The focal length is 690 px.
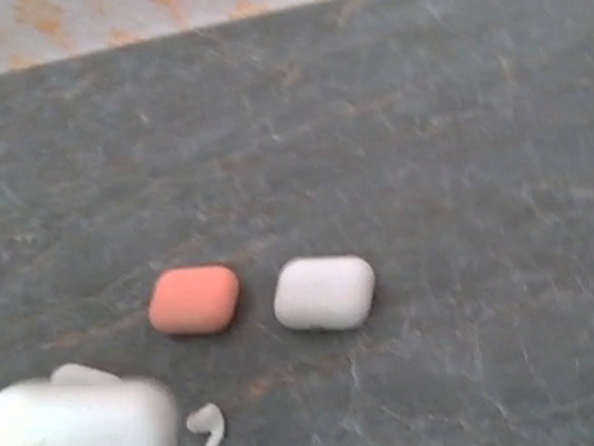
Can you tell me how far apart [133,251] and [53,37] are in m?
0.328

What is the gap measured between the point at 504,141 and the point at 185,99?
281 mm

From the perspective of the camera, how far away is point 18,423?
0.680ft

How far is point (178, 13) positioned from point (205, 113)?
0.151 m

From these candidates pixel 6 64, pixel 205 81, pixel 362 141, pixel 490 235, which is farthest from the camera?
pixel 6 64

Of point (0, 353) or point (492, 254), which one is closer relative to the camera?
point (492, 254)

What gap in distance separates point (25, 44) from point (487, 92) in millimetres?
513

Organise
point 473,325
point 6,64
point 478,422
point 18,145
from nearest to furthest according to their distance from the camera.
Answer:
point 478,422 → point 473,325 → point 18,145 → point 6,64

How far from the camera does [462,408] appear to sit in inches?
13.51

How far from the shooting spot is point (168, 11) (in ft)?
2.209

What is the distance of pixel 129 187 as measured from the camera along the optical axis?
0.558 meters

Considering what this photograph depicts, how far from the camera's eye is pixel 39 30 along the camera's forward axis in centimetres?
73.1

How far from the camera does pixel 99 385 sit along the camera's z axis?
220mm

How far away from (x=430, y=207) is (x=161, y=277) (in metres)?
0.182

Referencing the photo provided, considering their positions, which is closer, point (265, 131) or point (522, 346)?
point (522, 346)

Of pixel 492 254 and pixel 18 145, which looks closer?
pixel 492 254

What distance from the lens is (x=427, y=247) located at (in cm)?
40.9

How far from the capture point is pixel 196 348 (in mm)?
437

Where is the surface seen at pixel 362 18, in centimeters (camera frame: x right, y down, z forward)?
(5.2, -15.9, 55.8)

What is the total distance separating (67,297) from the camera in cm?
51.6

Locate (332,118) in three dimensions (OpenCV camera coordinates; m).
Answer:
(0.026, -0.074, 0.506)

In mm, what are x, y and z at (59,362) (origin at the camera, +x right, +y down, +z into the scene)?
(-167, 98, 482)

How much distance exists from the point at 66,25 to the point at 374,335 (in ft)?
1.635
